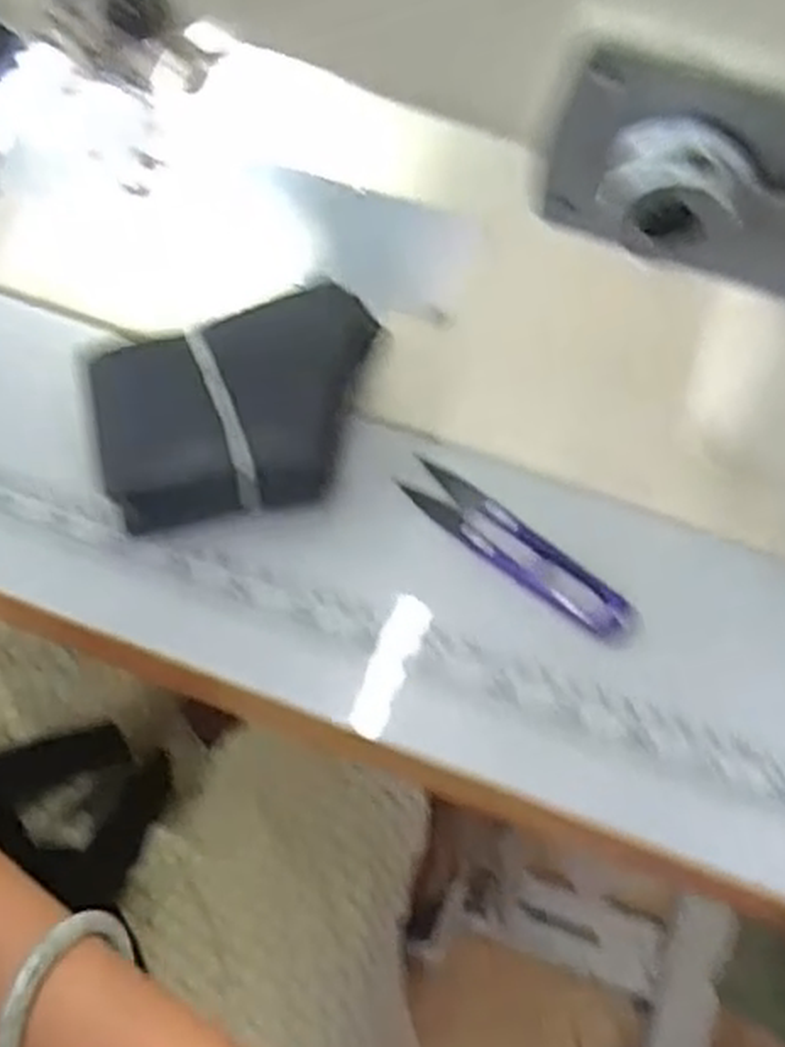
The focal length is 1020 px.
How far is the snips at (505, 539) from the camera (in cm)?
38.7
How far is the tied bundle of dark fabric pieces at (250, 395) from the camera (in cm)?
39.0
